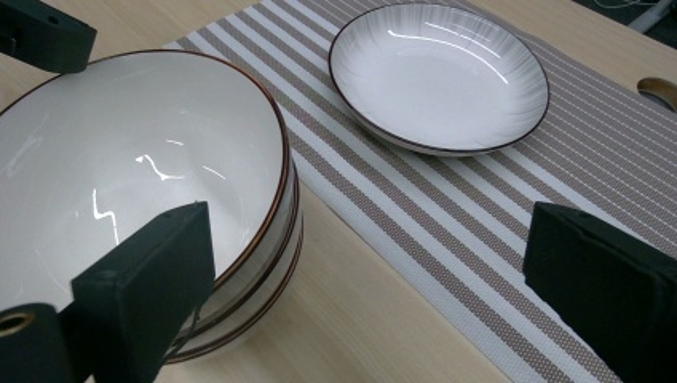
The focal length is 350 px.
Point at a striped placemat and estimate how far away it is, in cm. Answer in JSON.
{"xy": [438, 211], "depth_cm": 25.2}
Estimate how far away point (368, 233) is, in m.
0.240
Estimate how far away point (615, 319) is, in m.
0.065
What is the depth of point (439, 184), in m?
0.264
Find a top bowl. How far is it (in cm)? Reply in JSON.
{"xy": [438, 75], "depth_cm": 31.8}
